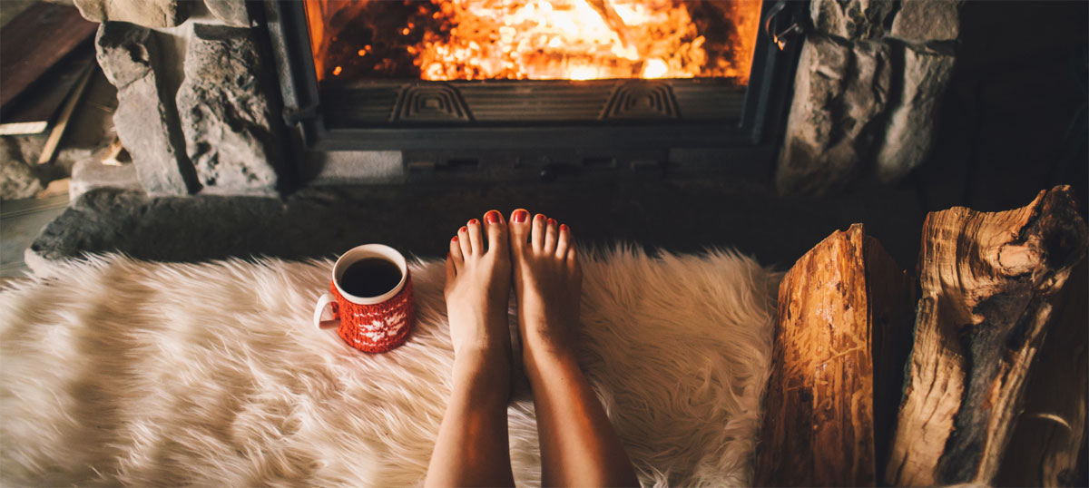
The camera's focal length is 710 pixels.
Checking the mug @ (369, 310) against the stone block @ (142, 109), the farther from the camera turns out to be the stone block.
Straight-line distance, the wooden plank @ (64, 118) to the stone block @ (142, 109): 0.26 metres.
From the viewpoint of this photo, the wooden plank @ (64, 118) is 1.08 metres away.
